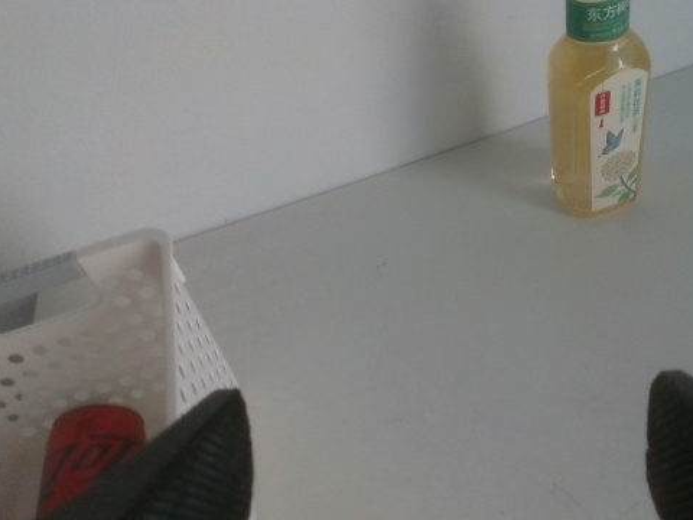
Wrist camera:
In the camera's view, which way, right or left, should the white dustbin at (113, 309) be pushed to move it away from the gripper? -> left
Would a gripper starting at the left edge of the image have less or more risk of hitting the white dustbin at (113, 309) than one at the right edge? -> more
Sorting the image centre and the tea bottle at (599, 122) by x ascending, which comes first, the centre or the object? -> the centre
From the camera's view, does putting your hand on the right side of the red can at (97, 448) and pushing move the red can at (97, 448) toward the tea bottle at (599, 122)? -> no
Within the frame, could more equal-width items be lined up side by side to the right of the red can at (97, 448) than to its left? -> yes
